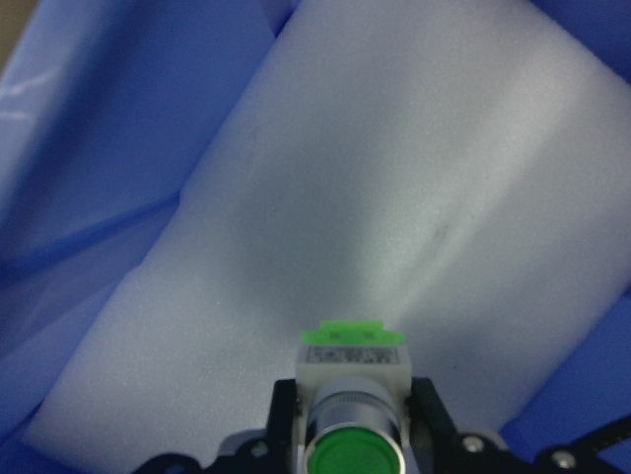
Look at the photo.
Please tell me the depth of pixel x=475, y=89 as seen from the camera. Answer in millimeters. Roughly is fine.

about 204 millimeters

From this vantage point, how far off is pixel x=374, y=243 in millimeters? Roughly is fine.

about 219 millimeters

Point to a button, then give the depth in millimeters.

x=354, y=416, 133 millimeters

